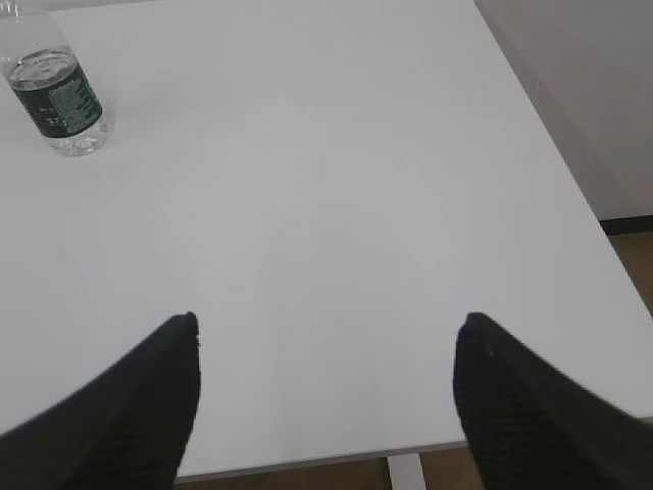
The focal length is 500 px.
Could you estimate how far the spot at pixel (359, 263) is from the camera in m? -> 0.40 m
Let me know the depth of the spot at pixel (95, 449). I need it in m. -> 0.07 m
Range to the spot at pixel (143, 284) in m? -> 0.39 m
Camera distance of the spot at pixel (138, 145) in m? -> 0.48 m
Is the spot at pixel (287, 321) or the spot at pixel (150, 411) the nearer one? -> the spot at pixel (150, 411)
Can you tell how far the spot at pixel (289, 252) is from the camera in m? -> 0.41 m
How far from the spot at pixel (143, 284) is the spot at pixel (138, 145) in m? -> 0.16 m
